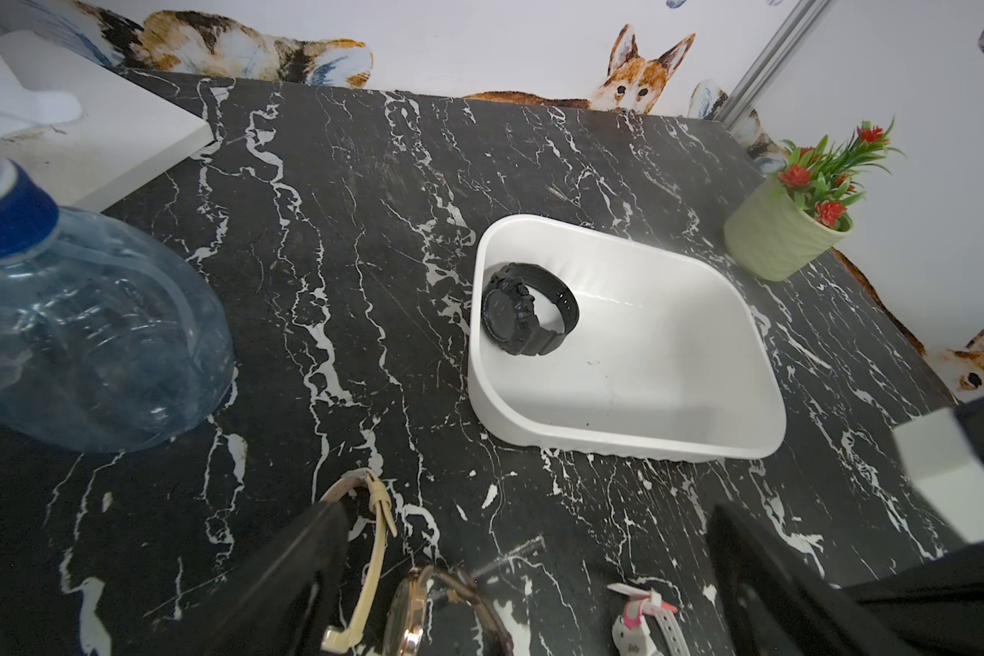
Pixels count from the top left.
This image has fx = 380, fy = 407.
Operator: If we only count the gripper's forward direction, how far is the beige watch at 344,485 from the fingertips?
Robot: 89 millimeters
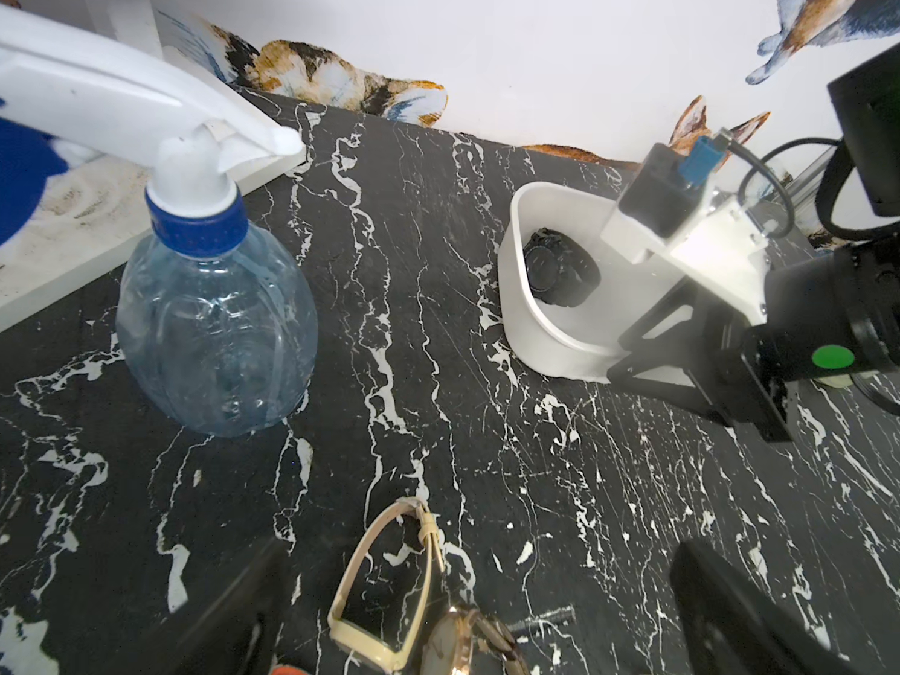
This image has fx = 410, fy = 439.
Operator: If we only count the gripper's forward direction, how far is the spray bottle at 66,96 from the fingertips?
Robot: 56 millimeters
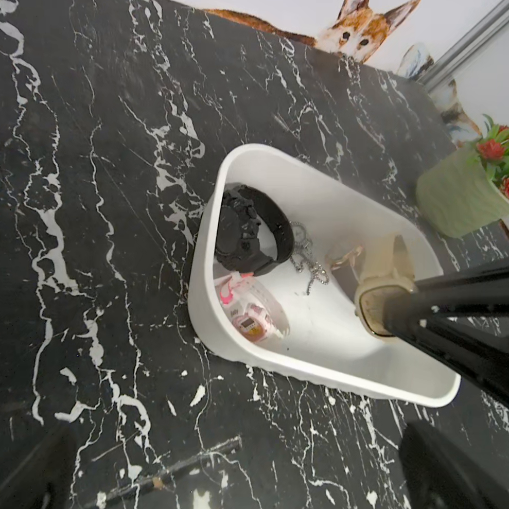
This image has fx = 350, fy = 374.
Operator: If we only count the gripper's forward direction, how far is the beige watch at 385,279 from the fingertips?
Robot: 93 millimeters
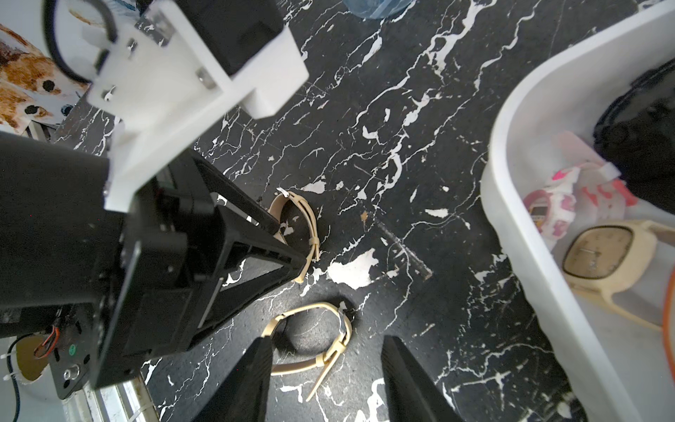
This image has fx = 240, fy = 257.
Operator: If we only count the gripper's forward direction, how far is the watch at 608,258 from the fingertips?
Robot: 31 millimeters
